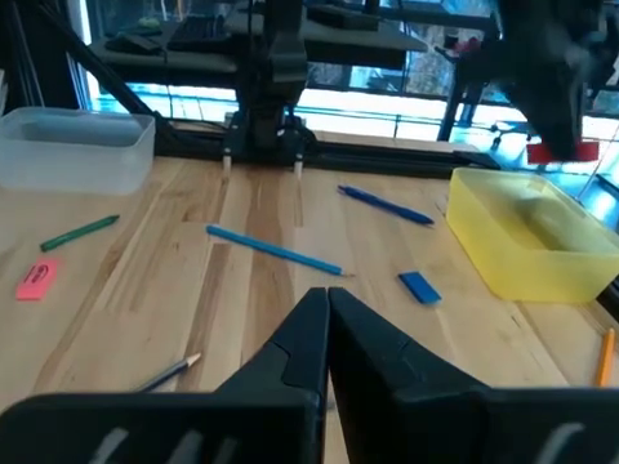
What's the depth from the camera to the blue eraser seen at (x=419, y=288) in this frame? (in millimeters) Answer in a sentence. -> The blue eraser seen at (x=419, y=288) sits 425 millimeters from the camera.
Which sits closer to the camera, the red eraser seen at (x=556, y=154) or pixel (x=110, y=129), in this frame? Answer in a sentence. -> Of the two, the red eraser seen at (x=556, y=154) and pixel (x=110, y=129), the one nearest the camera is the red eraser seen at (x=556, y=154).
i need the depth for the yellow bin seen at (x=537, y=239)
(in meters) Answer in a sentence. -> The depth of the yellow bin seen at (x=537, y=239) is 0.539 meters.
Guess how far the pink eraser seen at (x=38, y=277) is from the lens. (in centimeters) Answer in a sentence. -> From the lens, the pink eraser seen at (x=38, y=277) is about 37.3 centimeters away.
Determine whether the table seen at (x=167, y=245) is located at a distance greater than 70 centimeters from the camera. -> no
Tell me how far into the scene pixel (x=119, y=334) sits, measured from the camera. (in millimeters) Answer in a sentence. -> The distance from the camera to pixel (x=119, y=334) is 333 millimeters.
